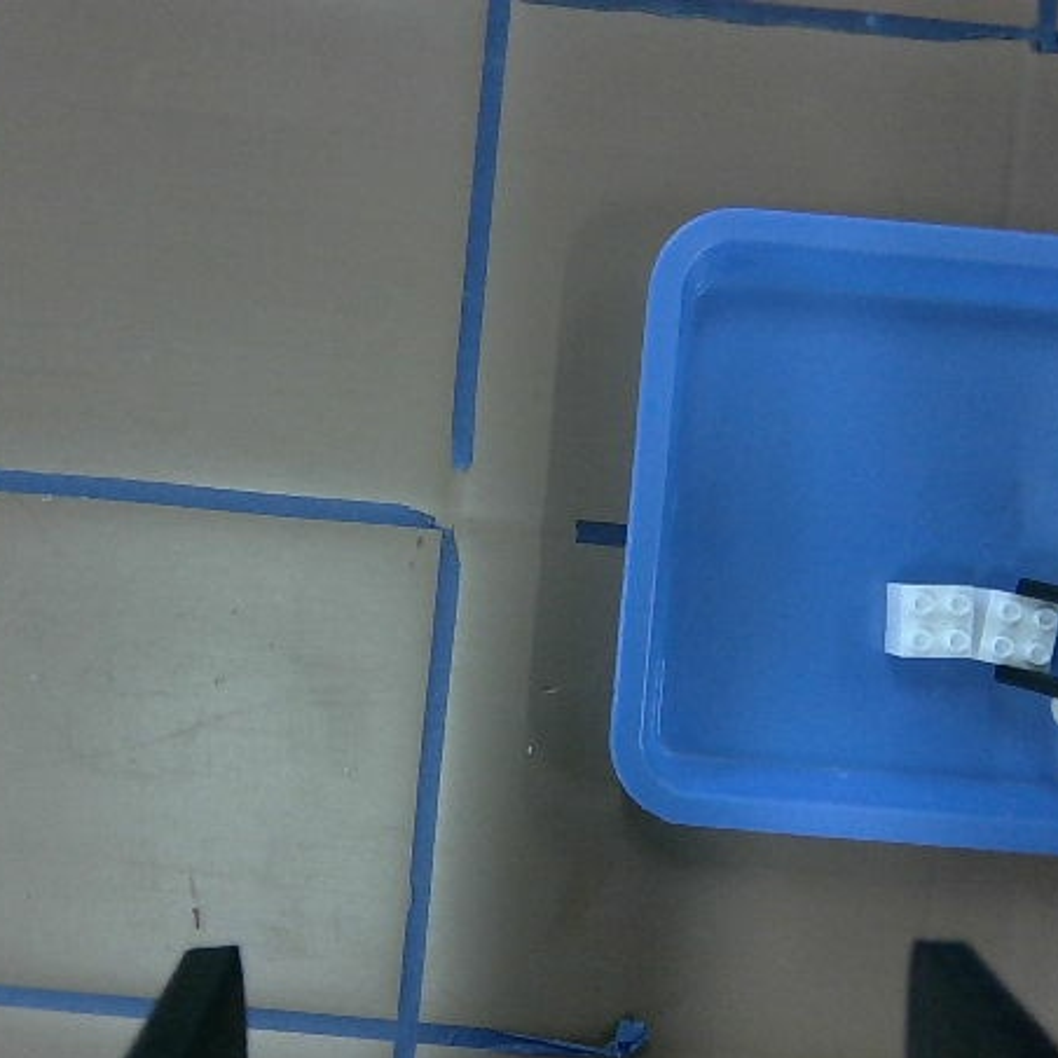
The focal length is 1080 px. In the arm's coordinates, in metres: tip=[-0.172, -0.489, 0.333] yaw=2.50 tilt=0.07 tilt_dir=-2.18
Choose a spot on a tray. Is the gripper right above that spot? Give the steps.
Tray: pixel (883, 403)
Spot straight below the gripper: (527, 664)
Gap right in the picture ≈ 0.163 m
Gap up in the picture ≈ 0.117 m
Picture right, in the arm's axes = (cos(yaw), sin(yaw)) = (cos(2.50), sin(2.50)) = (-0.801, 0.598)
Picture up, in the arm's axes = (-sin(yaw), cos(yaw)) = (-0.598, -0.801)
Move = gap right * picture right + gap up * picture up = 0.163 * (-0.801, 0.598) + 0.117 * (-0.598, -0.801) = (-0.201, 0.004) m
Goal = tip + move = (-0.172, -0.489) + (-0.201, 0.004) = (-0.373, -0.485) m
Length of the move = sqrt((-0.201)^2 + 0.004^2) = 0.201 m
Lined up (within 0.02 m)? 0.201 >= 0.02, so no
